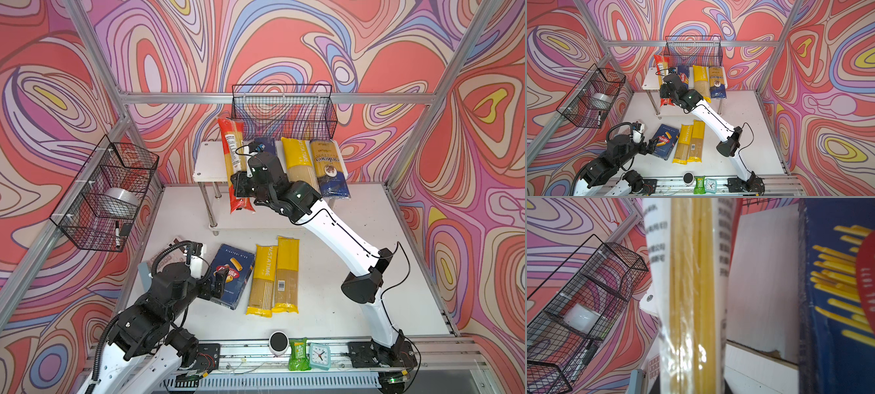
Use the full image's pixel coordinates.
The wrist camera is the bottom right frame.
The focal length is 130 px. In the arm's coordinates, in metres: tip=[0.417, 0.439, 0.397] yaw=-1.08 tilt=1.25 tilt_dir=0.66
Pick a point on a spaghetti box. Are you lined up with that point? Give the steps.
Spaghetti box: pixel (838, 294)
Spot straight below the gripper: (702, 372)
Offset right in the image ≈ 0.102 m
Offset up in the image ≈ 0.023 m
Image right, in the arm's axes = (cos(yaw), sin(yaw)) = (cos(-1.08), sin(-1.08)) = (0.471, -0.882)
Image up, in the arm's axes = (-sin(yaw), cos(yaw)) = (0.882, 0.471)
Move = offset right × image right + offset up × image up = 0.102 × (0.471, -0.882) + 0.023 × (0.882, 0.471) = (0.068, -0.079) m
Target = tip + move = (0.417, 0.439) + (0.068, -0.079) = (0.485, 0.360) m
Distance to move = √(0.068² + (-0.079)²) = 0.104 m
Lined up (within 0.02 m)? 0.104 ≥ 0.02, so no
